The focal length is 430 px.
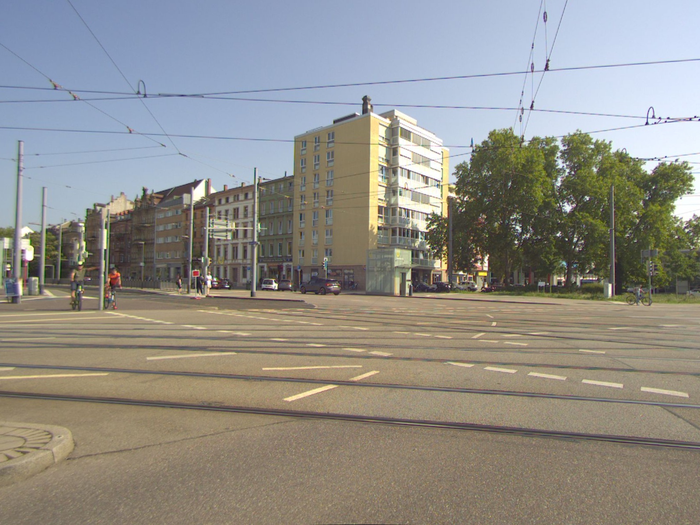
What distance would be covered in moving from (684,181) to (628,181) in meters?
15.7

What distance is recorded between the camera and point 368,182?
57303 millimetres

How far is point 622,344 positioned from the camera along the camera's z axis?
9.63 m

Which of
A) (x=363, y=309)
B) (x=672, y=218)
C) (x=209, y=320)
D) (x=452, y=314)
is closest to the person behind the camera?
(x=209, y=320)

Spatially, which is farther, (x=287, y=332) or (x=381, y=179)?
(x=381, y=179)

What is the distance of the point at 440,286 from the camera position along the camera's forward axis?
4790cm

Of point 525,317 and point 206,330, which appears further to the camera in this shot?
point 525,317

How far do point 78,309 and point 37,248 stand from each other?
18.5m

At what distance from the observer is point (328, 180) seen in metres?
62.4

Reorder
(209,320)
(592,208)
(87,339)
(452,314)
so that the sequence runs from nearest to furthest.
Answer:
(87,339) < (209,320) < (452,314) < (592,208)

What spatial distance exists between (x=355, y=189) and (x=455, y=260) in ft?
56.4

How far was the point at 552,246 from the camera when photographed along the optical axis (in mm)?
52000

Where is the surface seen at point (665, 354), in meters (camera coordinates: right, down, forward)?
(6.25, 1.74, 8.31)

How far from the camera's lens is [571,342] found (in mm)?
9741

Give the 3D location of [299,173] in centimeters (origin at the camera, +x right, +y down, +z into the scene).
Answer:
(-782, -1308, 6671)

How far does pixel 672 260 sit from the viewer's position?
40.6m

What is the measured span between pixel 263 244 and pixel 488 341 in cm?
6487

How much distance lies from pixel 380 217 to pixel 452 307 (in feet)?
127

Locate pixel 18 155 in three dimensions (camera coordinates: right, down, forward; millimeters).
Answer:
(-16448, -5085, 22021)

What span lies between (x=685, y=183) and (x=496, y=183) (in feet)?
98.1

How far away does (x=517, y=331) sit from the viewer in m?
11.5

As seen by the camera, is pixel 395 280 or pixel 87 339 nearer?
pixel 87 339

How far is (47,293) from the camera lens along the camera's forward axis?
26.5m
